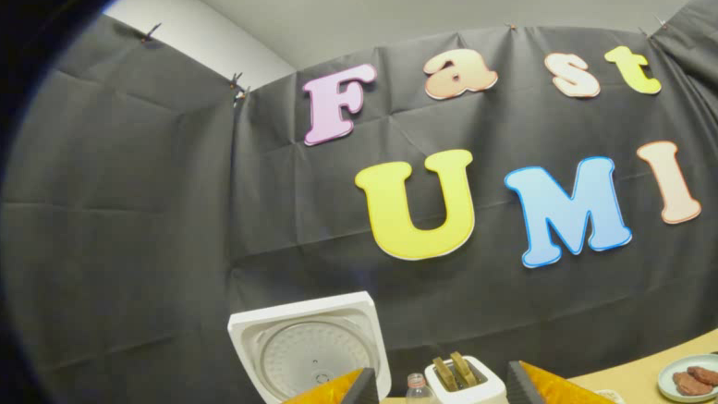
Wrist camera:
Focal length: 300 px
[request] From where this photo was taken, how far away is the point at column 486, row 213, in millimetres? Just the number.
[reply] 797
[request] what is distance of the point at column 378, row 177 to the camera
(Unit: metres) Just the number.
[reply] 0.926
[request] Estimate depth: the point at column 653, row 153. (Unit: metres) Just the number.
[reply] 0.596
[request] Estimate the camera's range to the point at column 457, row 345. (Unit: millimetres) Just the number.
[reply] 747
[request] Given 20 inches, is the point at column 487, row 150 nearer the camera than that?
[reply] No
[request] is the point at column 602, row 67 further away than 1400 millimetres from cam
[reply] No
